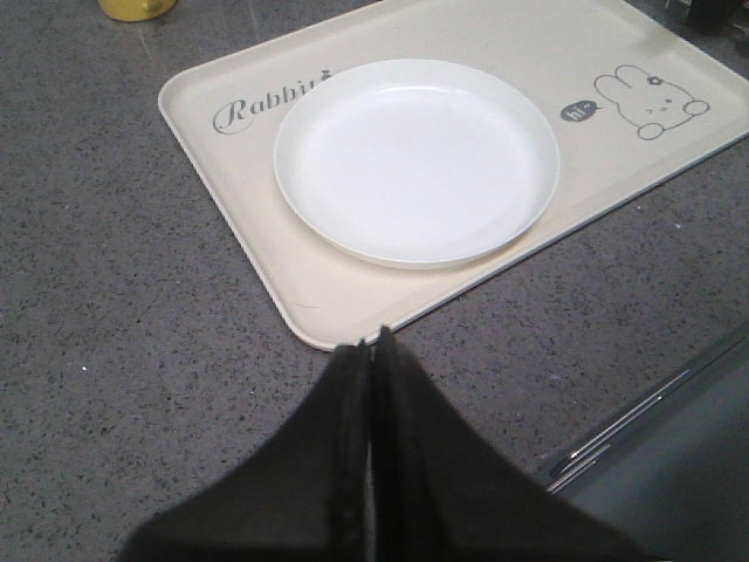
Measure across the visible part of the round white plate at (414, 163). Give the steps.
Actual span ≈ 18.1 cm
Edges: (275, 163), (558, 163)
Span in pixels = 558 - 275 = 283 px
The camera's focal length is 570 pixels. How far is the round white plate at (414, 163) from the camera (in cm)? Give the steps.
Depth = focal length · actual span / span in pixels = 570 · 18.1 / 283 = 36.5 cm
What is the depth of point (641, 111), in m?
0.416
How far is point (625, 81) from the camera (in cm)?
43.6
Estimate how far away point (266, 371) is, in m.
0.306
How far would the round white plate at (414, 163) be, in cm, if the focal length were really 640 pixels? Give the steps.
Depth = focal length · actual span / span in pixels = 640 · 18.1 / 283 = 40.9 cm
